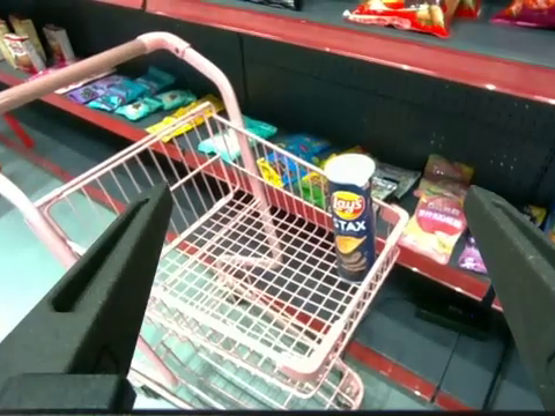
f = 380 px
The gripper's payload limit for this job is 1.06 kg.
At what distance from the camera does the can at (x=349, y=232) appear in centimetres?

54.6 centimeters

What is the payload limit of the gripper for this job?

The payload limit is 1.06 kg.

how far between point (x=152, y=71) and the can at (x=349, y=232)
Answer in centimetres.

110.2 centimeters

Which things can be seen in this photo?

There is a pink shopping cart, a chip canister, store shelves with colorful snack bags, and two dark gripper jaws.

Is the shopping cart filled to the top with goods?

No, it isn't.

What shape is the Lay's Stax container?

It is a tall cylinder.

